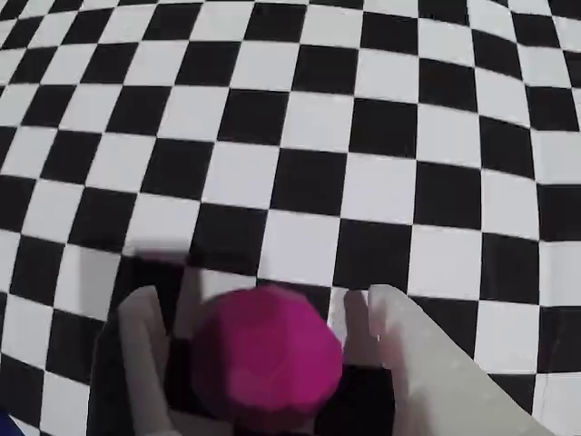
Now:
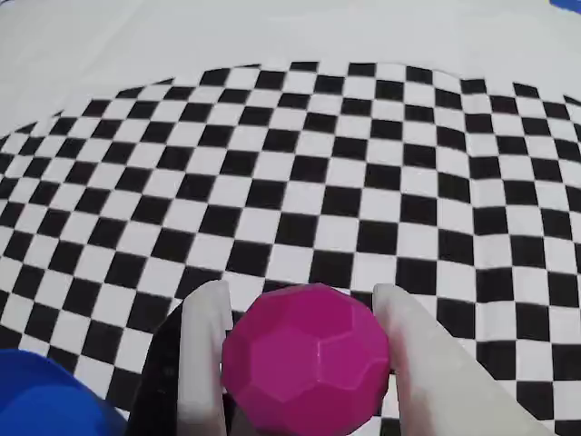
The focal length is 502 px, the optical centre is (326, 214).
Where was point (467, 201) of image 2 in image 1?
[517, 75]
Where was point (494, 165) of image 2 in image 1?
[547, 29]
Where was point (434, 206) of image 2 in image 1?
[470, 80]
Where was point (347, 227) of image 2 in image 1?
[334, 110]
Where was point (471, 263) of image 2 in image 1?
[530, 176]
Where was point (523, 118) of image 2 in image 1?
out of view
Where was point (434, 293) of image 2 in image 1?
[478, 227]
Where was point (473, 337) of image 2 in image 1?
[537, 302]
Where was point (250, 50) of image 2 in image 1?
out of view
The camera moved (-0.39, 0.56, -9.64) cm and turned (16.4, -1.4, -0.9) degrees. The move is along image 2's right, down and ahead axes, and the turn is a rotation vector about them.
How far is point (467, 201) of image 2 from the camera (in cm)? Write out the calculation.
Same point in image 1: (517, 75)
Lens distortion: too large to triangulate
Estimated depth: about 26.3 cm
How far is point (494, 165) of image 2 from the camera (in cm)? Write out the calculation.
Same point in image 1: (547, 29)
Lens distortion: too large to triangulate
Estimated depth: about 27.9 cm
